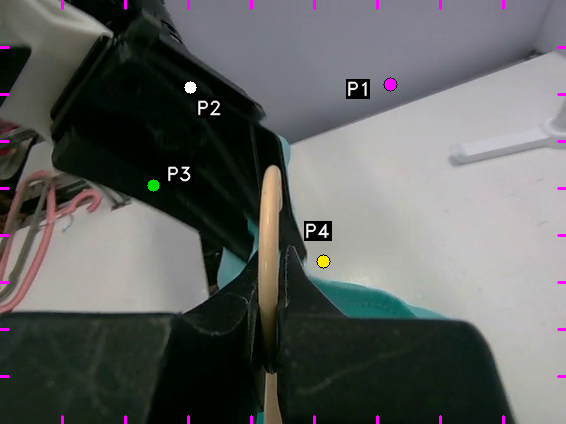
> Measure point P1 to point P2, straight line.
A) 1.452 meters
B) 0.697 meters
B
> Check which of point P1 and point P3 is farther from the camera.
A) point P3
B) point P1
B
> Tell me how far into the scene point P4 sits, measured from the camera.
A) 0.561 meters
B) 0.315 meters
A
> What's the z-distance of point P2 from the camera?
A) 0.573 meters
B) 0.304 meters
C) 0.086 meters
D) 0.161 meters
D
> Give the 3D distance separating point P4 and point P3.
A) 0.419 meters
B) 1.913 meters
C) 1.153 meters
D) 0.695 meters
A
